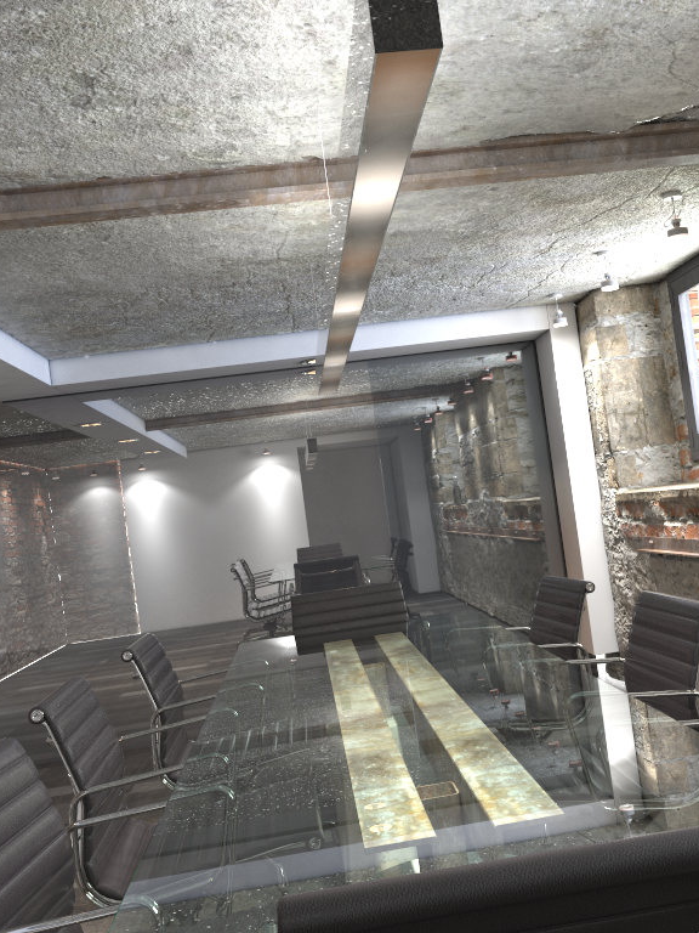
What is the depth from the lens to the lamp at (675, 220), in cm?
393.6
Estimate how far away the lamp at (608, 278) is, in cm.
480.1
